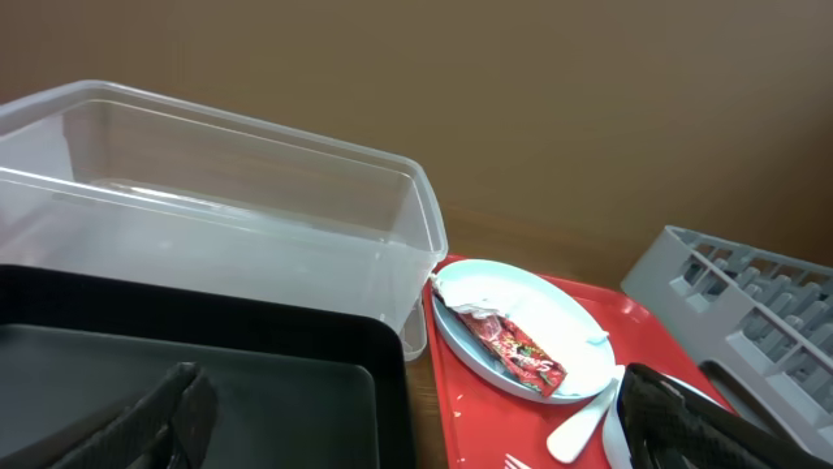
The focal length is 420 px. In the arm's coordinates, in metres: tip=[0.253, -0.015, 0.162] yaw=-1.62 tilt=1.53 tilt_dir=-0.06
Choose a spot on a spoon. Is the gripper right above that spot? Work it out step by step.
Spoon: at (568, 440)
Spot straight below the gripper: below the image
Offset right in the image ≈ 0.171 m
Offset up in the image ≈ 0.136 m
Image right, in the arm's axes = (cos(yaw), sin(yaw)) = (cos(-1.62), sin(-1.62)) = (-0.049, -0.999)
Image up, in the arm's axes = (-sin(yaw), cos(yaw)) = (0.999, -0.049)
Move = offset right × image right + offset up × image up = 0.171 × (-0.049, -0.999) + 0.136 × (0.999, -0.049) = (0.127, -0.177) m
Goal = tip + move = (0.253, -0.015) + (0.127, -0.177) = (0.380, -0.192) m
Distance to move = √(0.127² + (-0.177)²) = 0.218 m
Lined up (within 0.02 m)? 0.218 ≥ 0.02, so no
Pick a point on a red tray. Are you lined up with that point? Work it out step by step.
Red tray: at (499, 425)
Spot straight below the gripper: below the image
Offset right in the image ≈ 0.117 m
Offset up in the image ≈ 0.140 m
Image right, in the arm's axes = (cos(yaw), sin(yaw)) = (cos(-1.62), sin(-1.62)) = (-0.049, -0.999)
Image up, in the arm's axes = (-sin(yaw), cos(yaw)) = (0.999, -0.049)
Move = offset right × image right + offset up × image up = 0.117 × (-0.049, -0.999) + 0.140 × (0.999, -0.049) = (0.134, -0.124) m
Goal = tip + move = (0.253, -0.015) + (0.134, -0.124) = (0.387, -0.139) m
Distance to move = √(0.134² + (-0.124)²) = 0.183 m
Lined up (within 0.02 m)? 0.183 ≥ 0.02, so no
